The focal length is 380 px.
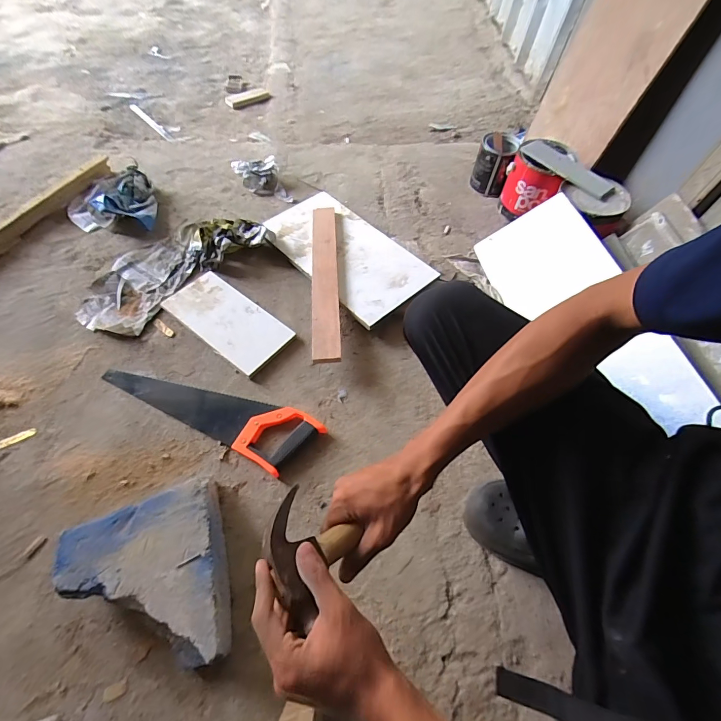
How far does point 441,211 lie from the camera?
1.057 m

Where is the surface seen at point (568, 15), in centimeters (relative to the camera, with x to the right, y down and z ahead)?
(78.5, -130.2, 143.8)

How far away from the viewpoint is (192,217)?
3.196 feet

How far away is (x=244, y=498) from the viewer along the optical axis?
0.643m

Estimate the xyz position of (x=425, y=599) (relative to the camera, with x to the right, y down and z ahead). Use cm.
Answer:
(9.9, 36.5, 58.3)

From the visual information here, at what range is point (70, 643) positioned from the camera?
1.745ft

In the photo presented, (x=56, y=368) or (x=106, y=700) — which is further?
(x=56, y=368)

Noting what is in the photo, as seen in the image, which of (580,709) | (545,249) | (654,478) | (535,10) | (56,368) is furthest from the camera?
(535,10)

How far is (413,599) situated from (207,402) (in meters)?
0.481

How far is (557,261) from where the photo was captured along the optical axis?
2.821 feet

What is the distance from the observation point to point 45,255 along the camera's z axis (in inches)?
34.91

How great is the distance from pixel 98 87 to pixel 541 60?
1747 mm

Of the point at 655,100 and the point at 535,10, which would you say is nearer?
the point at 655,100

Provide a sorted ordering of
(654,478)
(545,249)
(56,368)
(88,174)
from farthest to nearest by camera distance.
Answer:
(88,174) → (545,249) → (56,368) → (654,478)

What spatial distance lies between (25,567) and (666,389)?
41.43 inches

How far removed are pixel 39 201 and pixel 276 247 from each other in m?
0.584

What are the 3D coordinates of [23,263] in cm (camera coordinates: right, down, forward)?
(-77.2, -22.1, 87.3)

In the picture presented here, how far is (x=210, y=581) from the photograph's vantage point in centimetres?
51.5

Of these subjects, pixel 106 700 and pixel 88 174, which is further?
pixel 88 174

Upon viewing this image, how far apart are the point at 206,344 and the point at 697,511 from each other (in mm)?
783

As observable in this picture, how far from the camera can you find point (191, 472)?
65.6cm

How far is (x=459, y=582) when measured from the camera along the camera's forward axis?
0.596 metres

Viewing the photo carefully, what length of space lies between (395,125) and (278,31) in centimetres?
74.2
